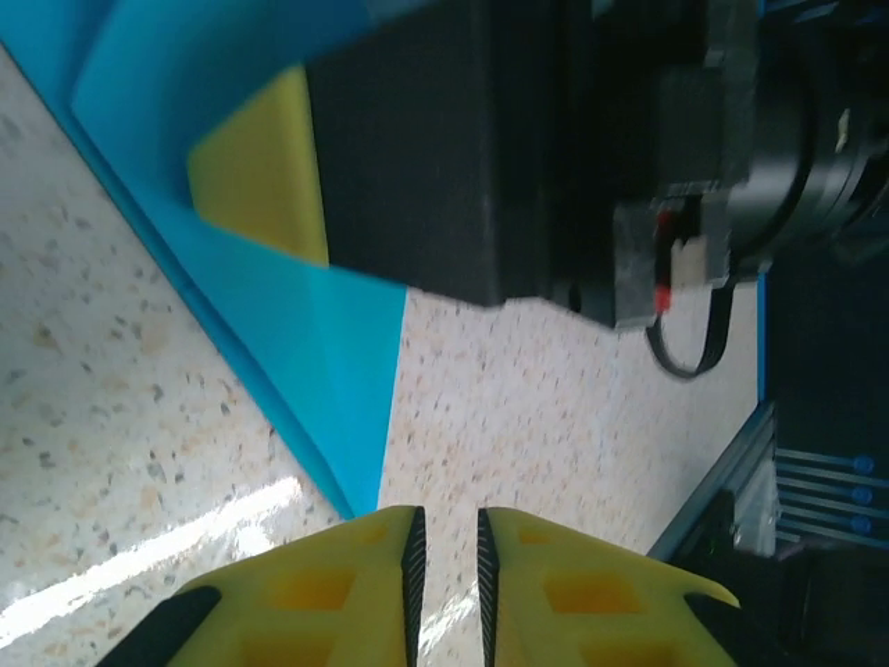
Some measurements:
Where's the teal paper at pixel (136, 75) relative to the claw, left or right? Answer in JSON.
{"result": "left"}
Is the gripper going to be short of the teal paper even after moving 0.2 m in the direction it points? Answer in JSON.
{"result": false}
Looking at the wrist camera feed, what's the up/down separation between the teal paper and the gripper's pointing line in meters? Answer in JSON. Use signs: + is up.
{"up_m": 0.070}
